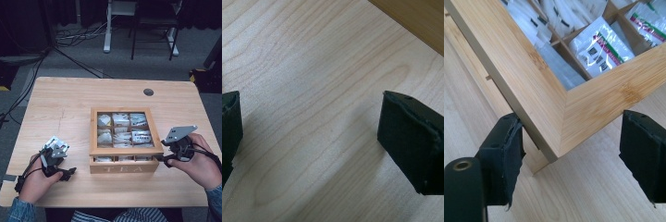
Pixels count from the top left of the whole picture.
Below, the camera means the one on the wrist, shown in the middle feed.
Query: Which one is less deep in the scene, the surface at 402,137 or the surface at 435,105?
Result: surface at 402,137
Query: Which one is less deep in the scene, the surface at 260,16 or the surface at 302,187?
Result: surface at 302,187
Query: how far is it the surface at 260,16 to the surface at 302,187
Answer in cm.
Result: 9.6
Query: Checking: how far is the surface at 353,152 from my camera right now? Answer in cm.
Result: 10.5
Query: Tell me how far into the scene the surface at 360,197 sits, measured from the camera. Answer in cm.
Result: 10.0
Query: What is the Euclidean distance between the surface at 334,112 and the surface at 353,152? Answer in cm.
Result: 2.1
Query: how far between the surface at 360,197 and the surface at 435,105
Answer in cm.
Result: 6.1
